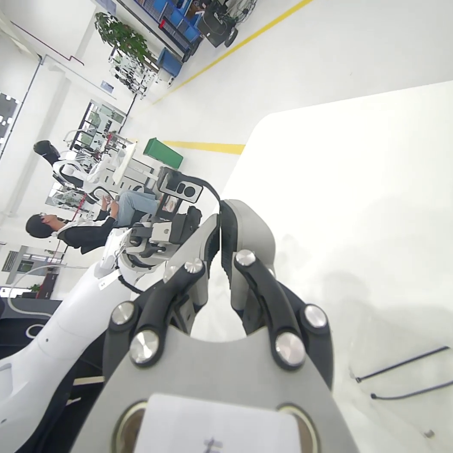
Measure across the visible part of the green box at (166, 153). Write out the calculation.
True size ≈ 48.5 cm
Edge pixels: (146, 144), (181, 161)
Size in the image = √((181 - 146)² + (161 - 144)²) = 39 px
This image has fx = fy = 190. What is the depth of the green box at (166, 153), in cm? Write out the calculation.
Distance = focal length × true size / size in the image = 190 × 48.5 / 39 = 236.3 cm
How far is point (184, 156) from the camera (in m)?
2.65
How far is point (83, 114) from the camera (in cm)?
544.1
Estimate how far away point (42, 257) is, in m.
5.10
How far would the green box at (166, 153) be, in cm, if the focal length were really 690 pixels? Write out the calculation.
Distance = focal length × true size / size in the image = 690 × 48.5 / 39 = 858.1 cm
